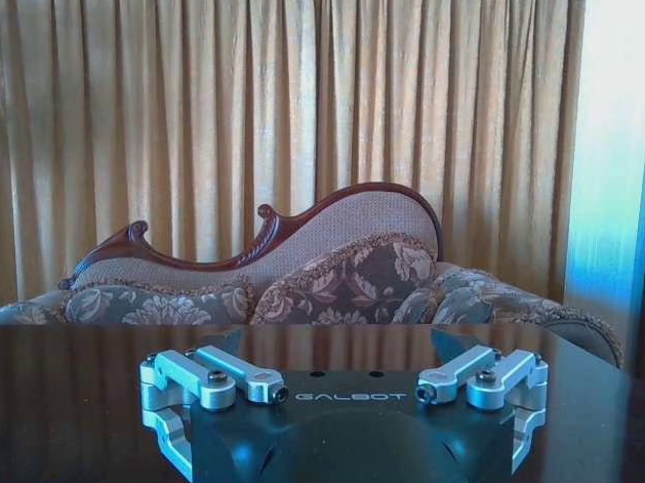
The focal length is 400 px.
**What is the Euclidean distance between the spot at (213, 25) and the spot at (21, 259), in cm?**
Roughly 170 cm

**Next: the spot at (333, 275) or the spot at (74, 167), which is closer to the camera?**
The spot at (333, 275)

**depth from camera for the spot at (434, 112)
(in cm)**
Roughly 236 cm

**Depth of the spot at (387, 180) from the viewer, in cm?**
Roughly 238 cm

